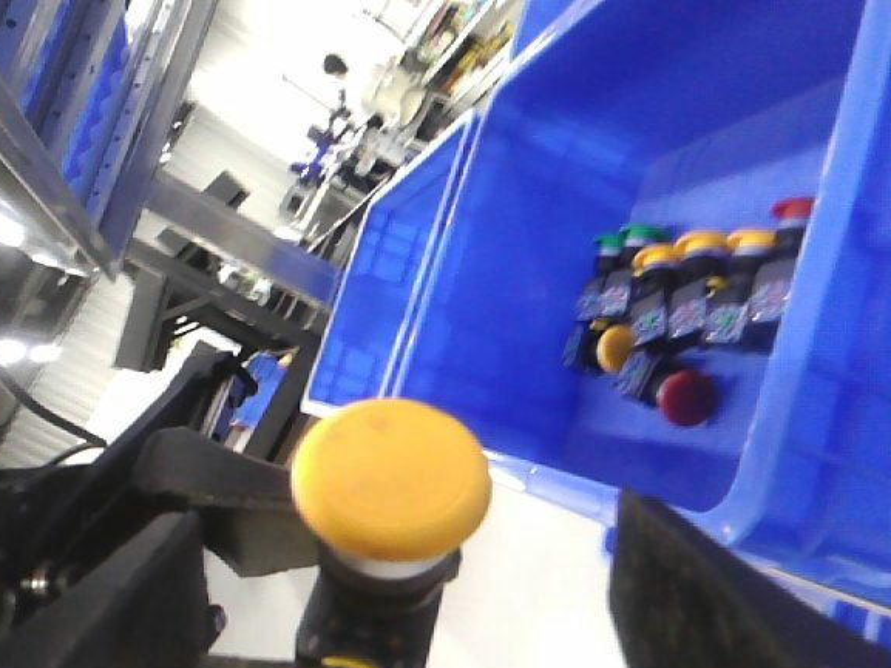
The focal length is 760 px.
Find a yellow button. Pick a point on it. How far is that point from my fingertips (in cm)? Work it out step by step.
Where the fingertips would meet: at (411, 561), depth ≈ 11.7 cm
Yellow button: at (391, 474), depth ≈ 14.2 cm
Ahead = object depth − fingertip depth = 14.2 − 11.7 = 2.5 cm
Right of the fingertips ≈ -0.3 cm
Down from the fingertips ≈ -0.9 cm
Total distance = √(ahead² + right² + down²) = √(2.5² + (-0.3)² + (-0.9)²) = 2.7 cm
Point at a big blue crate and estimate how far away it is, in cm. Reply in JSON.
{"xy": [683, 114], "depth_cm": 59.7}
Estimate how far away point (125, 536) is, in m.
0.203
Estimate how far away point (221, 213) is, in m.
1.123
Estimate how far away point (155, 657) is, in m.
0.095
